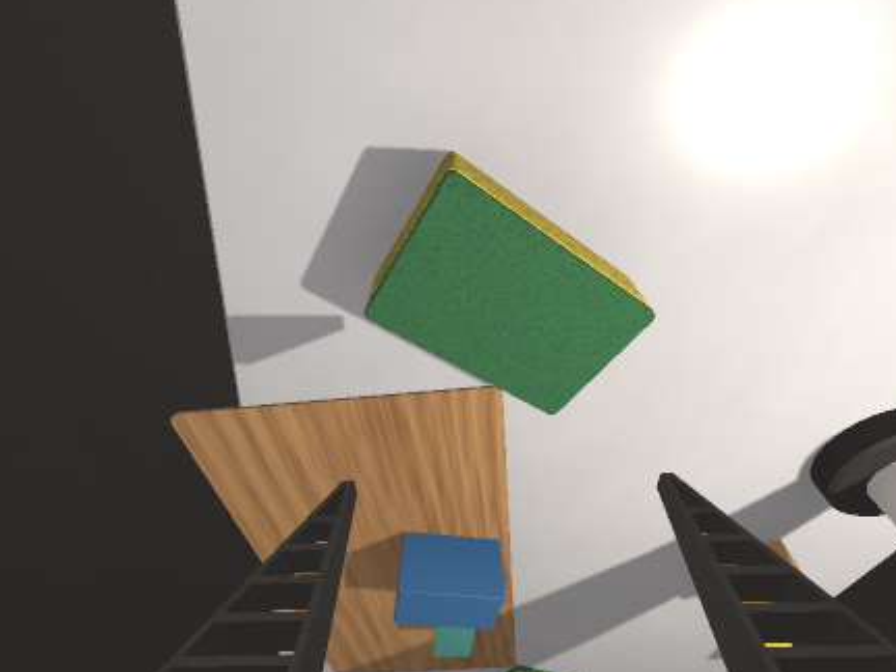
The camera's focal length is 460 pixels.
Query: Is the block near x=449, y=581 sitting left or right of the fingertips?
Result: Left
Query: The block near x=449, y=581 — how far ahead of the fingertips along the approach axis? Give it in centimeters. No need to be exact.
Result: Roughly 9 cm
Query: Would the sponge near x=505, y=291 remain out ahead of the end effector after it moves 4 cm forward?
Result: Yes
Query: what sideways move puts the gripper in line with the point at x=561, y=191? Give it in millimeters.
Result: 33 mm to the right
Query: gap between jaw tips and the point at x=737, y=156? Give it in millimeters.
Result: Roughly 184 mm
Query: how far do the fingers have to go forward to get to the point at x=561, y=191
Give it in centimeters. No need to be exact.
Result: Roughly 13 cm
